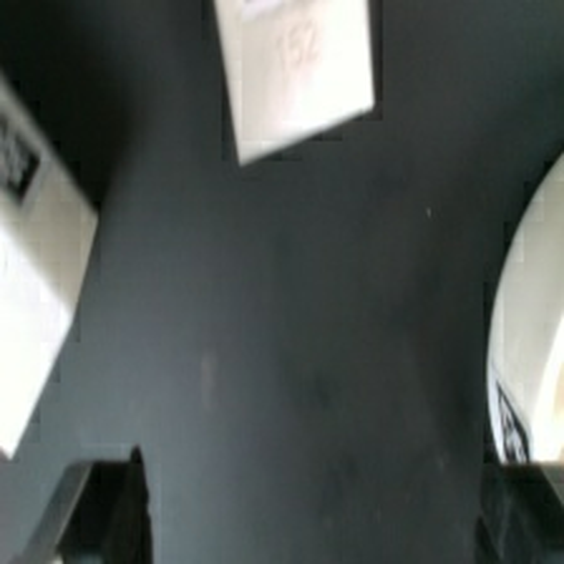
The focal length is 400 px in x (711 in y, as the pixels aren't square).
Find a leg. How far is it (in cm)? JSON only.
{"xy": [298, 71], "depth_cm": 10.0}
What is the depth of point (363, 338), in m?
0.15
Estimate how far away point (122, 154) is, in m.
0.14
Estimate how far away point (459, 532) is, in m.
0.17
